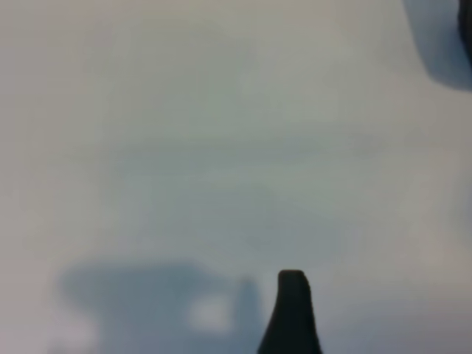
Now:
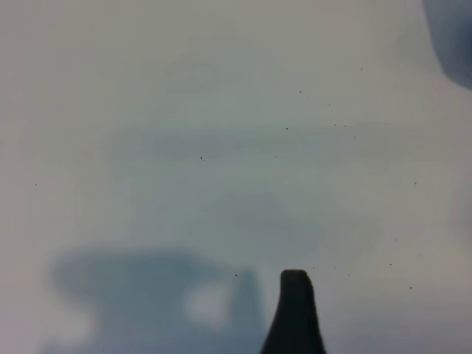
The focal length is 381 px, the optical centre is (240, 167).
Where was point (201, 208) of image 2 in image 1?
[199, 218]
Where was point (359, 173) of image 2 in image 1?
[350, 175]
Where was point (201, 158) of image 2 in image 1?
[197, 170]
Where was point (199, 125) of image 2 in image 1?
[193, 138]
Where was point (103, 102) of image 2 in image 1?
[100, 122]
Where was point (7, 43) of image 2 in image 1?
[6, 72]
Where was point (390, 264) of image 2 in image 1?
[385, 261]
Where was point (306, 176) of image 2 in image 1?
[299, 181]
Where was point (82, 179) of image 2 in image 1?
[83, 198]
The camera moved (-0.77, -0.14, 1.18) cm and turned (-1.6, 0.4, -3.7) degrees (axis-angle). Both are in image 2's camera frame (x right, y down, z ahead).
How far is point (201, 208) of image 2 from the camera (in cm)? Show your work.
In image 1: (199, 218)
Lens distortion: small
With the camera's turn undone = (199, 218) rotated by (1.6, -0.4, 3.7) degrees = (194, 204)
Shift in x = 194 - 201 = -7 px, too small to triangulate
Depth ≈ 31.2 cm
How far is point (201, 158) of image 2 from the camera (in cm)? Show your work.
In image 1: (197, 170)
Lens distortion: small
With the camera's turn undone = (197, 170) rotated by (1.6, -0.4, 3.7) degrees = (195, 156)
Shift in x = 195 - 201 = -6 px, too small to triangulate
Depth ≈ 33.1 cm
